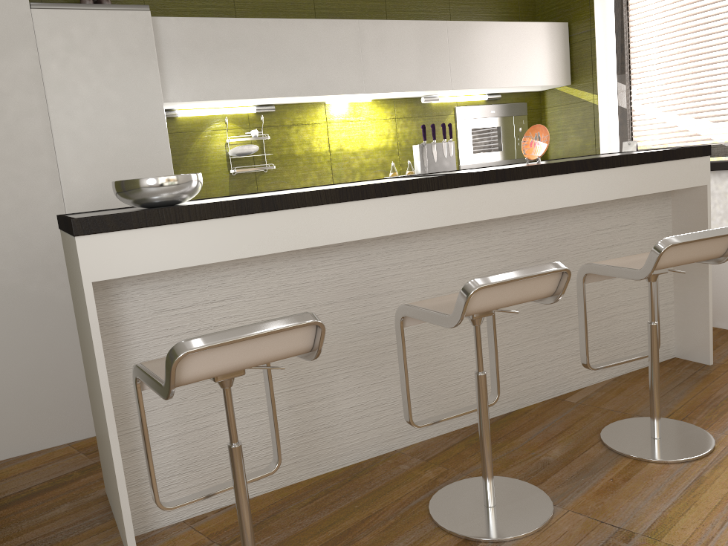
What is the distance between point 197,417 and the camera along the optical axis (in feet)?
7.81

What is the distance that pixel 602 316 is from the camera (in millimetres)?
3319

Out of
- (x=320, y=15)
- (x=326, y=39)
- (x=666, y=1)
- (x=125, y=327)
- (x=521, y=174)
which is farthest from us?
(x=666, y=1)

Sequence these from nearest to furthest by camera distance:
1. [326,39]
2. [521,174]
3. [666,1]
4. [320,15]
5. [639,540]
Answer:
[639,540] < [521,174] < [326,39] < [320,15] < [666,1]

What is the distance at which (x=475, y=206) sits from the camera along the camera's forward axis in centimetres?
263

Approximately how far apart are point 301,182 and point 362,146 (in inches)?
20.0

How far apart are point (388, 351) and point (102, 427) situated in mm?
1128

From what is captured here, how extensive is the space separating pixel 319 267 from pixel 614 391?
1.65 meters

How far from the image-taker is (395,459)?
271cm

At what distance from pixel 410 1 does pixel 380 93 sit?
0.87 metres

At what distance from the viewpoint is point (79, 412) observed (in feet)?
10.7

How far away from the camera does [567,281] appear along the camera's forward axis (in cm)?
204

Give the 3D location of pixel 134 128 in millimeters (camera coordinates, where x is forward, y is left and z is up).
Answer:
(3265, 1136, 718)

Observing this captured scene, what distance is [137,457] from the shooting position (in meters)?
2.29

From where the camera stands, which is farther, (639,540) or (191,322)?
(191,322)

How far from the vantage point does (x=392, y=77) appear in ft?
13.4

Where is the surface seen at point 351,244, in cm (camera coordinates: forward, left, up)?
(261, 5, 11)

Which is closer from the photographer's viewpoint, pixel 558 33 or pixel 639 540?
pixel 639 540

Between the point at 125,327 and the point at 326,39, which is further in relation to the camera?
the point at 326,39

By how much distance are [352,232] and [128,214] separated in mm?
774

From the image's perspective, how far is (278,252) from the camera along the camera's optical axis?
2250 mm

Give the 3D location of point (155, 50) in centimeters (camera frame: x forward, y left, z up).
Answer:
(328, 104, 111)

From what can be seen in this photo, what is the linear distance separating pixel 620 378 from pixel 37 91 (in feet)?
10.4
